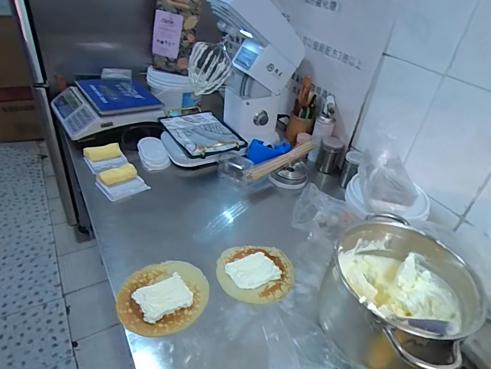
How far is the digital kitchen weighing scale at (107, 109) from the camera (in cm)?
124.6
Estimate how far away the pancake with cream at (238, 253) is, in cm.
77.8
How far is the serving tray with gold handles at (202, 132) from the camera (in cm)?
119.9
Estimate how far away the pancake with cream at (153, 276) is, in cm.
70.6
